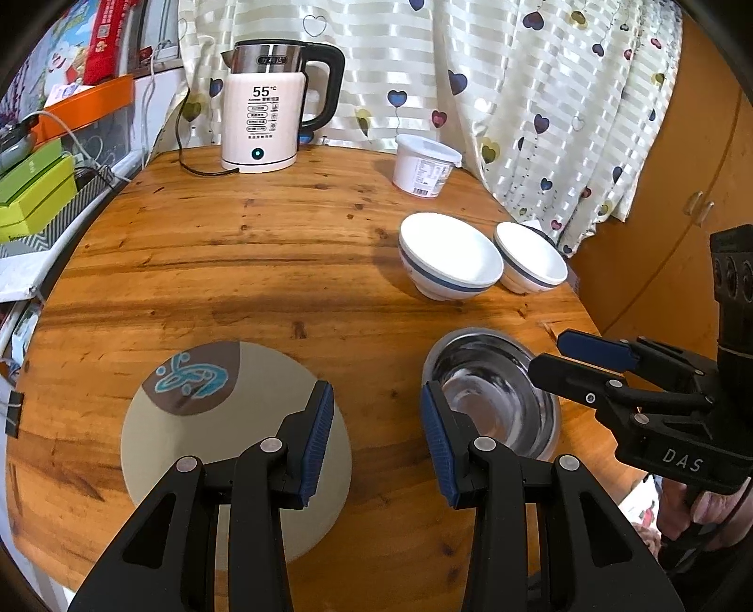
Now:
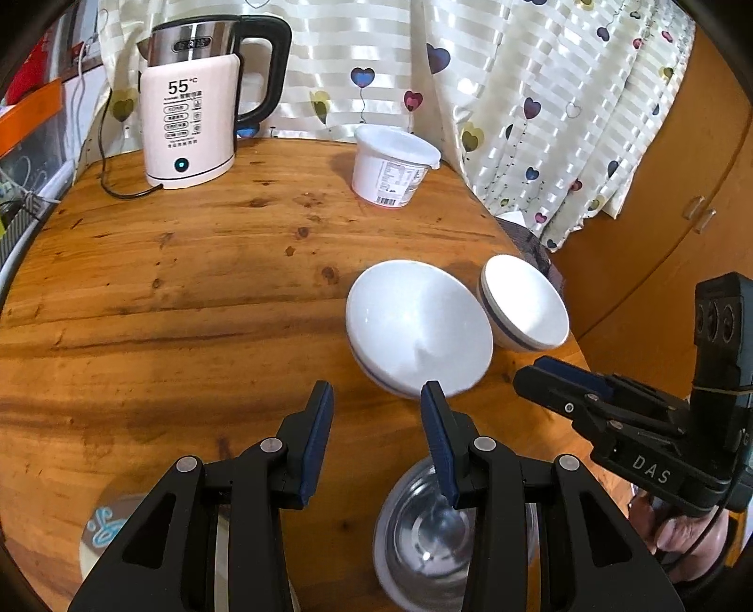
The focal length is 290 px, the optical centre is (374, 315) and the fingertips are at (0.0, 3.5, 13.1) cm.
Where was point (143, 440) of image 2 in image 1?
[226, 323]
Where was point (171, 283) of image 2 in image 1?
[257, 228]
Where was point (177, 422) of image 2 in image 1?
[259, 310]
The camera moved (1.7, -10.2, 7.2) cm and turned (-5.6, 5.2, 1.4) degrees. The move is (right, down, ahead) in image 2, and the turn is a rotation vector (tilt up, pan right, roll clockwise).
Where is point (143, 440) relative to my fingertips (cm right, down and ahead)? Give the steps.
In image 1: (226, 323)
Lens distortion: too large to triangulate
Estimated depth: about 14.3 cm
Right of the camera: about -16.5 cm
Down from the camera: about 9.0 cm
From the fingertips = (right, down, depth) - fingertips = (-16.5, 9.0, 14.3) - (0.0, 3.5, 13.1) = (-16.5, 5.5, 1.2) cm
Between the fingers? no
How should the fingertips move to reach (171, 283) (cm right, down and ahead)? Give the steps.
In image 1: (257, 228)
Lens distortion: too large to triangulate
Estimated depth: about 21.9 cm
Right of the camera: about -18.8 cm
Down from the camera: about -3.0 cm
From the fingertips = (right, down, depth) - fingertips = (-18.8, -3.0, 21.9) - (0.0, 3.5, 13.1) = (-18.8, -6.5, 8.8) cm
Between the fingers? no
